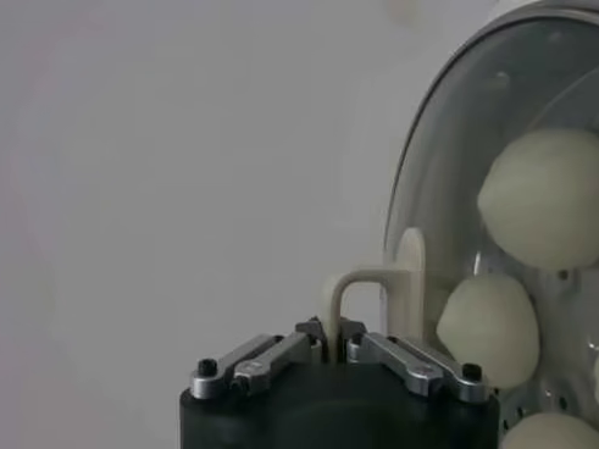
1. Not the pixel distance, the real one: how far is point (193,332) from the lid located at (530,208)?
44.3 centimeters
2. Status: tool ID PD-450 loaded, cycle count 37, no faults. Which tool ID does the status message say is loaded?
The loaded tool ID is PD-450.
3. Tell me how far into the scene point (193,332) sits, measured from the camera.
53.1 centimeters
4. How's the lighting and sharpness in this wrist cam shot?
It's dim and a bit soft, with muted colours.
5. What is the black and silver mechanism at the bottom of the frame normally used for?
gripping and holding objects
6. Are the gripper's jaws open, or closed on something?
closed on a pale hooked handle
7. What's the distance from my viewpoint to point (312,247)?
53.9 centimeters
